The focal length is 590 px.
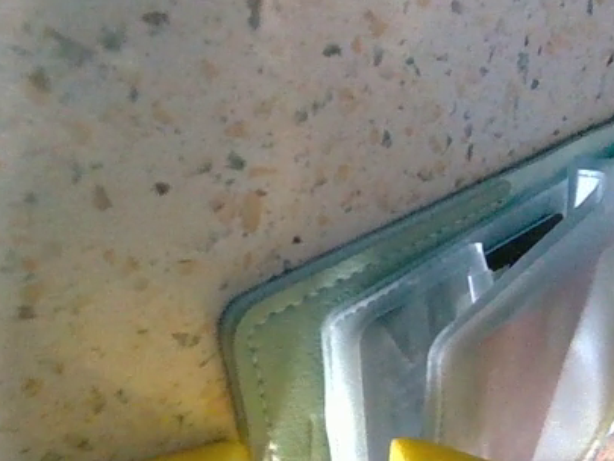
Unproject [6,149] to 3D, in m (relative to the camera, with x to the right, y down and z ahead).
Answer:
(-0.029, -0.008, 0.057)

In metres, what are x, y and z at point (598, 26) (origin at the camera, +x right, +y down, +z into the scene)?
(0.055, -0.039, 0.114)

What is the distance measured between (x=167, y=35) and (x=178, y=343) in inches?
1.49

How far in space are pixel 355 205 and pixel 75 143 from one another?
0.138 feet

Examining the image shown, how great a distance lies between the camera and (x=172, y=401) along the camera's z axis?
7.9cm

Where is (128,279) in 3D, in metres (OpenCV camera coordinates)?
(-0.021, 0.006, 0.069)

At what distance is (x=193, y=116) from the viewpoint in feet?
0.222

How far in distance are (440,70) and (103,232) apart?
2.18 inches

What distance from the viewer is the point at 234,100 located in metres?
0.070

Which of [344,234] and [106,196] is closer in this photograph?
[106,196]

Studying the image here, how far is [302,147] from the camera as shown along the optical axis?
0.259ft

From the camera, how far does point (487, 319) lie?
100mm

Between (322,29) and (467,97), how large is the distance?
33 millimetres

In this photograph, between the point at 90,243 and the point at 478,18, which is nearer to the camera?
the point at 90,243

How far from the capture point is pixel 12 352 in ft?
0.207

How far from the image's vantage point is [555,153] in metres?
0.115

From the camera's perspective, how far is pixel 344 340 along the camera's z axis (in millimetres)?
90

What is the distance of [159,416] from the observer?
78 millimetres

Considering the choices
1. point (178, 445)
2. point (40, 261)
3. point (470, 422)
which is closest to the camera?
point (40, 261)

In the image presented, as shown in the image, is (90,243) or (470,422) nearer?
(90,243)

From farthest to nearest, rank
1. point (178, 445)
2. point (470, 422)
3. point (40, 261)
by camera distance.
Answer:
point (470, 422)
point (178, 445)
point (40, 261)
